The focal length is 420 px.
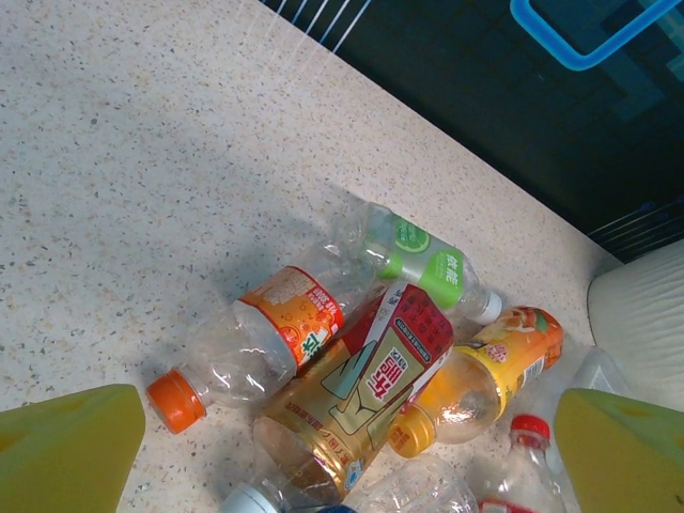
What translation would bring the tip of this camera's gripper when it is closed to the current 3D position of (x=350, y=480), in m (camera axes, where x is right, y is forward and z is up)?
(0.003, 0.122, -0.083)

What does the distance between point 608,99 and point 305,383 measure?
1.614 ft

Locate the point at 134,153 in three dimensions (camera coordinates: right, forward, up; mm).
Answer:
(-144, 286, 71)

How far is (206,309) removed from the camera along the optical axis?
270 millimetres

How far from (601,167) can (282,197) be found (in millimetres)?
467

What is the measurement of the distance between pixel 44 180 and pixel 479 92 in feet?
1.49

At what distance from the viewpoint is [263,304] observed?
0.24m

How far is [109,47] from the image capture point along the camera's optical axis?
1.017 feet

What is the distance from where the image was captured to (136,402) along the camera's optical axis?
92 millimetres

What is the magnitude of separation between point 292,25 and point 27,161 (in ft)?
1.03

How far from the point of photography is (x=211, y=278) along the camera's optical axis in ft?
0.92

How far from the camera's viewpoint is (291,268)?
266 mm

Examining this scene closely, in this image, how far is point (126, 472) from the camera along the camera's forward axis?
89 mm

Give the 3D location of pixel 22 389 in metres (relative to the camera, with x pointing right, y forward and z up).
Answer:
(-0.157, 0.202, -0.066)

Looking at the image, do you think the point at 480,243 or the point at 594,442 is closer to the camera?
the point at 594,442

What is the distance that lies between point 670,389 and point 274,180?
49.9 centimetres

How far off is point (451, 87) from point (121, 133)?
37.6 cm

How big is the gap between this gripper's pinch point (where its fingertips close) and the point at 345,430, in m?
0.14

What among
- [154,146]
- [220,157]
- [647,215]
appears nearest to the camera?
[154,146]

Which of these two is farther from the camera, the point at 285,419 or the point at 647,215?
the point at 647,215

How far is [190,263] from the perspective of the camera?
0.28 metres

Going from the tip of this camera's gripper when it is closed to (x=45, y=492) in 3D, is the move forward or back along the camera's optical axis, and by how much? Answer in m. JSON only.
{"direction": "back", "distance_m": 0.027}

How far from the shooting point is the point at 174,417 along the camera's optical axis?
0.683ft

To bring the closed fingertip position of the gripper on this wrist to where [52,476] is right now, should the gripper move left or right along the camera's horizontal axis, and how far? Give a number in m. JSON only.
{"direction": "left", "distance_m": 0.049}

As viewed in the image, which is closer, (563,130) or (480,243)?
(480,243)

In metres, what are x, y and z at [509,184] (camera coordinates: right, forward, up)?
(0.234, 0.579, 0.100)

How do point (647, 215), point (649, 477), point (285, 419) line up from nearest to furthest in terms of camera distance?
point (649, 477) → point (285, 419) → point (647, 215)
